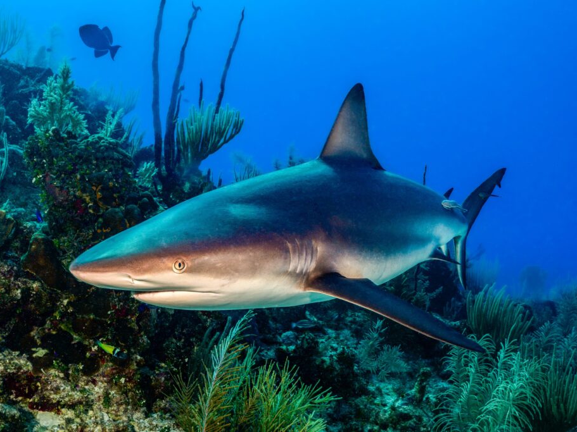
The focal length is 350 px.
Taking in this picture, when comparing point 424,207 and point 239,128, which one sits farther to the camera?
point 239,128

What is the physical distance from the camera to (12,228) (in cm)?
356

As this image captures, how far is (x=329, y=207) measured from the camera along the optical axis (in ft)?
9.28

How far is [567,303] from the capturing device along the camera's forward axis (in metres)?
11.1

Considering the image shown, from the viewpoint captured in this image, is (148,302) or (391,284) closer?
(148,302)

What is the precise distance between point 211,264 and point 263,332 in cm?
308

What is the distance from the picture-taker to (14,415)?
258 cm

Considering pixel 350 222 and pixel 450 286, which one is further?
pixel 450 286

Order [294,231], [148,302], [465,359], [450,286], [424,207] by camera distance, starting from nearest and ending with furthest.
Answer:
[148,302] → [294,231] → [424,207] → [465,359] → [450,286]

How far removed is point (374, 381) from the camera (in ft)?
15.9

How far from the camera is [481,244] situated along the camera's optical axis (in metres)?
20.3

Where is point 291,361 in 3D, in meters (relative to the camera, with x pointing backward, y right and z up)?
(-4.33, 0.03, -1.78)

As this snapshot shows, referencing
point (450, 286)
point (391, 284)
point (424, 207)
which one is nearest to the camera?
point (424, 207)

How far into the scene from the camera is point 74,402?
9.52 ft

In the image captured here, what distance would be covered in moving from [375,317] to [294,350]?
8.11ft

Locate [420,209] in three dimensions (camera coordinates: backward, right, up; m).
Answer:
(-3.60, 1.32, 0.07)

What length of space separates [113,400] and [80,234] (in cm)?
178

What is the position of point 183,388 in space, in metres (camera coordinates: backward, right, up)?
(-3.05, -0.91, -1.50)

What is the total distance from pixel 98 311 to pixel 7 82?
12.4 metres

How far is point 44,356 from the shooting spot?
298cm

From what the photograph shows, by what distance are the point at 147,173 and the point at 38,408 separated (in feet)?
16.0

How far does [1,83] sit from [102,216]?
1114cm

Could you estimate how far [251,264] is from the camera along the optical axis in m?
2.15
